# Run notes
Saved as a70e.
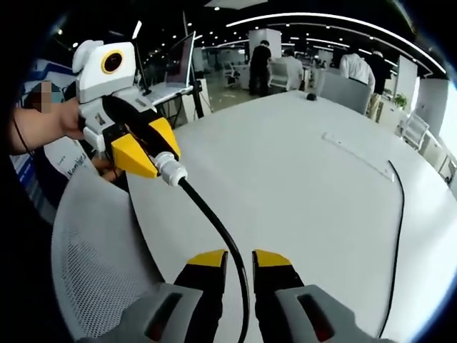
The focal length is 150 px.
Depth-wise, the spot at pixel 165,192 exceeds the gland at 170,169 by 8 inches.
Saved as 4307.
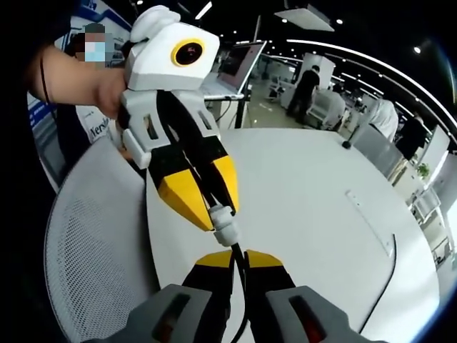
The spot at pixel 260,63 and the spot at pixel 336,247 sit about 221 inches from each other.
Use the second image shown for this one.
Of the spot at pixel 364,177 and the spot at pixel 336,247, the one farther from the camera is the spot at pixel 364,177.
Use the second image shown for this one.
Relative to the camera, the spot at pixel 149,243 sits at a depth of 9 inches.
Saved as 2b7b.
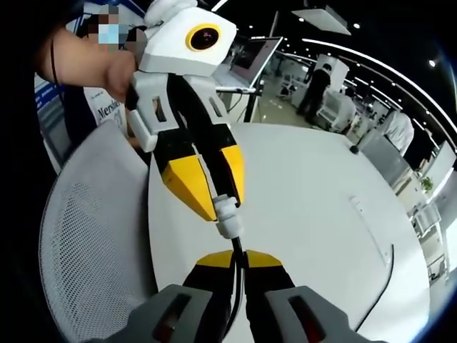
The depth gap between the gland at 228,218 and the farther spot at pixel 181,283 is 3 inches.
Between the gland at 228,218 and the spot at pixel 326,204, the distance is 14 inches.
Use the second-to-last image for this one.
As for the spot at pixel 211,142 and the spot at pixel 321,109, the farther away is the spot at pixel 321,109.
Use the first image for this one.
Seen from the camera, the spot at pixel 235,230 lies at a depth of 10 inches.
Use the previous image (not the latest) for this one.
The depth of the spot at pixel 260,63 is 161 inches.
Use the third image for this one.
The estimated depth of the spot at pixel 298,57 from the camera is 147 inches.
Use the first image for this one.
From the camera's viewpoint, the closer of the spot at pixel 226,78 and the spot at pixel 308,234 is the spot at pixel 308,234.
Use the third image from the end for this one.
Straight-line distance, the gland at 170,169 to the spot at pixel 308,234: 9 inches.
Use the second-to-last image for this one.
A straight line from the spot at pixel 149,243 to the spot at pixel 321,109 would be 113 inches long.
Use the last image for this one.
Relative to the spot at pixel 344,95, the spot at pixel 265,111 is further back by 41 inches.
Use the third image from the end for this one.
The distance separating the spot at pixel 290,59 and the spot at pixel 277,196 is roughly 107 inches.
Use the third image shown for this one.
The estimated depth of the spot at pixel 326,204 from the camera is 14 inches.
